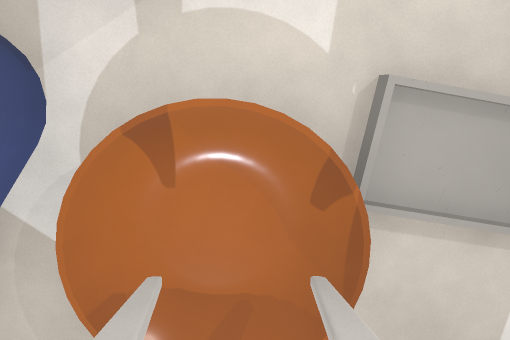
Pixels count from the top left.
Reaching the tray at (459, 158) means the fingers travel 11 centimetres right, 5 centimetres up and 3 centimetres forward.
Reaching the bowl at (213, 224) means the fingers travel 1 centimetre left, 1 centimetre up and 3 centimetres forward.
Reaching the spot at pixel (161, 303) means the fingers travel 4 centimetres left, 3 centimetres down and 2 centimetres forward.
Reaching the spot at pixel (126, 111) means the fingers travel 5 centimetres left, 7 centimetres up and 3 centimetres forward.
